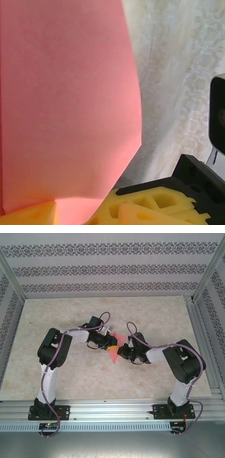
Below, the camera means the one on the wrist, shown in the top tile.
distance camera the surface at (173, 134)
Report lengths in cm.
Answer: About 25.4 centimeters.
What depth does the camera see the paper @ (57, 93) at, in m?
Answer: 0.078 meters, roughly.
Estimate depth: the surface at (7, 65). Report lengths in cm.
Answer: 6.9 centimeters, roughly.
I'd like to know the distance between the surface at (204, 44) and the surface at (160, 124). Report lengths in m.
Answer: About 0.112 meters.
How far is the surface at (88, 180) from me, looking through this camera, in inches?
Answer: 3.7 inches or so.
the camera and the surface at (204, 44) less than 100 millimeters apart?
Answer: No
